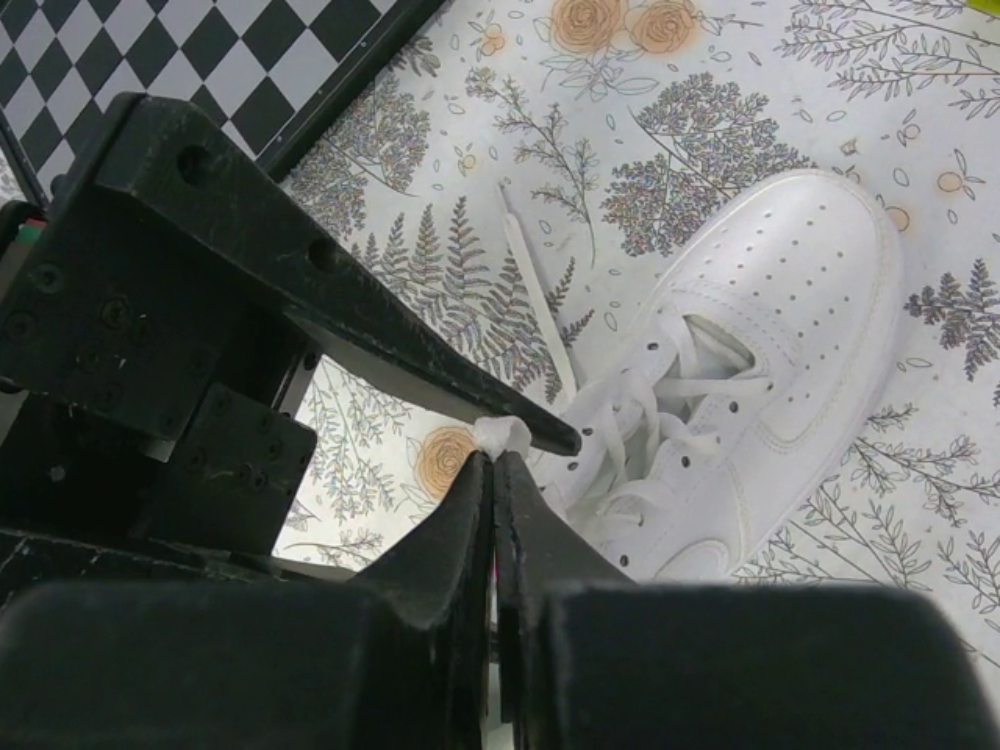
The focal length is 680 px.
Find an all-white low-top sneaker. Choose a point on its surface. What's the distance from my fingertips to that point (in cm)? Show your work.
Where the fingertips would meet: at (494, 465), depth ≈ 14.9 cm
All-white low-top sneaker: at (719, 417), depth ≈ 22.7 cm
Forward = object depth − fingertip depth = 22.7 − 14.9 = 7.8 cm
Right of the fingertips ≈ 7.5 cm
Down from the fingertips ≈ -0.6 cm
Straight-line distance = √(forward² + right² + down²) = √(7.8² + 7.5² + (-0.6)²) = 10.8 cm
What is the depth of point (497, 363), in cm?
34.2
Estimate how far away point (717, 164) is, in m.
0.31
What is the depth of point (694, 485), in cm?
22.4
